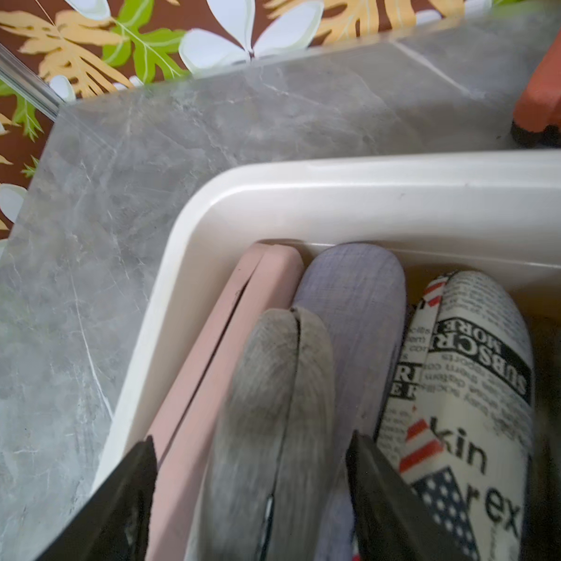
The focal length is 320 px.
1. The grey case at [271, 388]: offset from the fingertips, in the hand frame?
0.9cm to the right, 1.3cm up and 1.4cm forward, relative to the hand.
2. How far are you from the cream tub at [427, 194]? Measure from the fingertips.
Close to 11.0cm.
